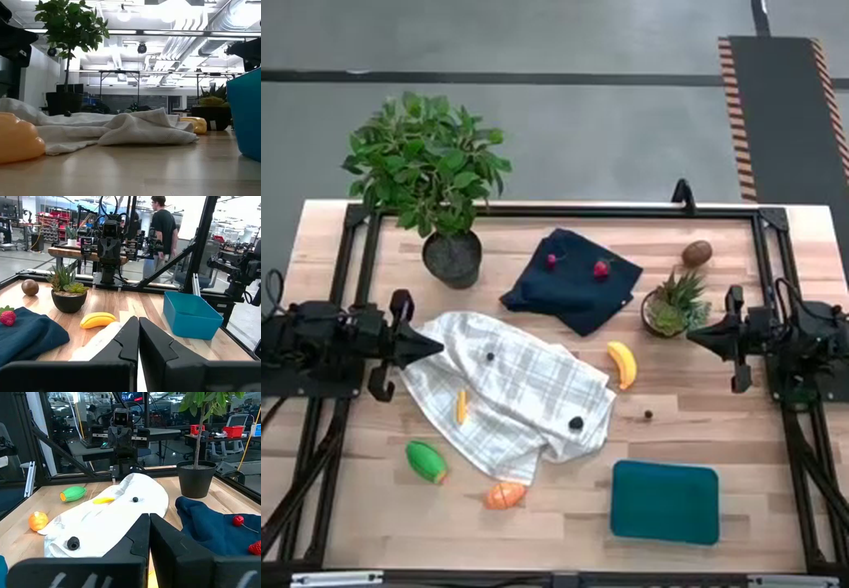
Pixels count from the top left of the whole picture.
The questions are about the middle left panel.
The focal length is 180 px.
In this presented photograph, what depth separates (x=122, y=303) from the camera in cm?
64.9

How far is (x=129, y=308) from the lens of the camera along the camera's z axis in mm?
615

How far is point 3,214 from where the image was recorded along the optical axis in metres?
4.349

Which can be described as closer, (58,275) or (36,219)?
(58,275)

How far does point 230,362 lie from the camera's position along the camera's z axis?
3.6 cm

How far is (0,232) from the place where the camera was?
15.629 ft

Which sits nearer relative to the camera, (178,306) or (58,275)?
(58,275)

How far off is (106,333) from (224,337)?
358 mm

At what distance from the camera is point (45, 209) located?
4235mm

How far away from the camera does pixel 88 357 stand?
11.56 inches

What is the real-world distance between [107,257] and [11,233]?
17.850ft

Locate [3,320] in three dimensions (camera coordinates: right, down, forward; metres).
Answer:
(-0.291, 0.059, 0.389)

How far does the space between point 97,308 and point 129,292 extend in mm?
233

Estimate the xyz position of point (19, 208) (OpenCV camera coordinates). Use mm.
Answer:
(-2770, -2119, 4286)

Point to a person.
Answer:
(159, 228)

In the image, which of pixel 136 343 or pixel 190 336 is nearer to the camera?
pixel 136 343

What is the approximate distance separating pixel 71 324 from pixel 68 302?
67 millimetres

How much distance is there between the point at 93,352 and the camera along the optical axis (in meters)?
0.311
